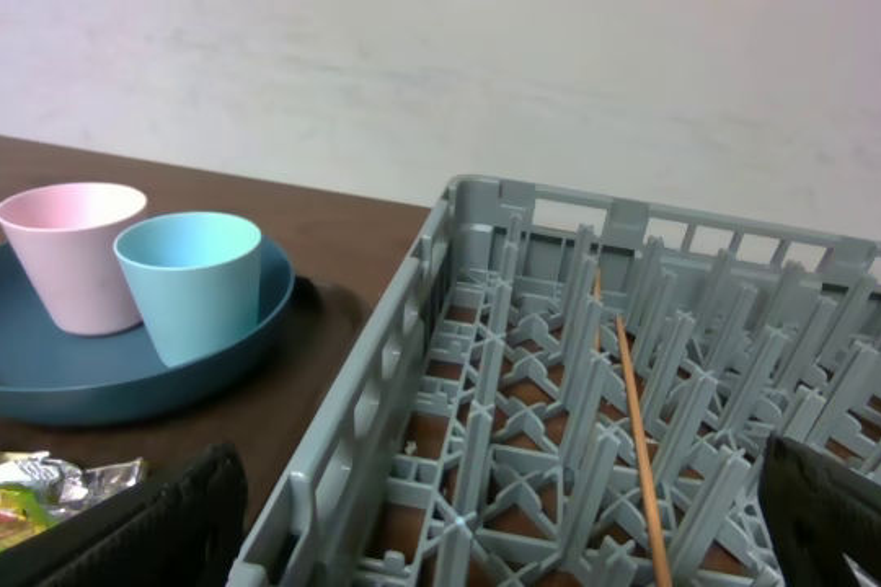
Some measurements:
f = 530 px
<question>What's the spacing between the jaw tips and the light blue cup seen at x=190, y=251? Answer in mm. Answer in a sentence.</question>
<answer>The straight-line distance between the gripper tips and the light blue cup seen at x=190, y=251 is 314 mm.</answer>
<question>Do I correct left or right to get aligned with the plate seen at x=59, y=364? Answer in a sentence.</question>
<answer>Compared with the jaws, the plate seen at x=59, y=364 is off to the left.</answer>
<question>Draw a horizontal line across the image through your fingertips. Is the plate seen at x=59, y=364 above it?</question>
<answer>Yes.</answer>
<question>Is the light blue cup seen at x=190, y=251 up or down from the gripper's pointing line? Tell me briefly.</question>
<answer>You'd move down.</answer>
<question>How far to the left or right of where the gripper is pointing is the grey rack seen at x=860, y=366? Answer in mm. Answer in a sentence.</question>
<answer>The lateral move that lines the hand up with the grey rack seen at x=860, y=366 is 219 mm to the right.</answer>
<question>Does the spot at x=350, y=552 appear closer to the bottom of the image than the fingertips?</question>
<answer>Yes.</answer>
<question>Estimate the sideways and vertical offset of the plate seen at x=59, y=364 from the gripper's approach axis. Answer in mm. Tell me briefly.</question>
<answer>Move 266 mm to the left and 103 mm down.</answer>
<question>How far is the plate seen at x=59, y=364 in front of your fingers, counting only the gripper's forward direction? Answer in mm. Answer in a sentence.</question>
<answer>Ignoring sideways offset, the plate seen at x=59, y=364 is ahead of the fingertips along the approach axis by 200 mm.</answer>
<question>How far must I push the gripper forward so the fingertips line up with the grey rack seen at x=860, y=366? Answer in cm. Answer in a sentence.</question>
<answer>Only counting the approach direction, the grey rack seen at x=860, y=366 is forward of the fingertip plane by 19.6 cm.</answer>
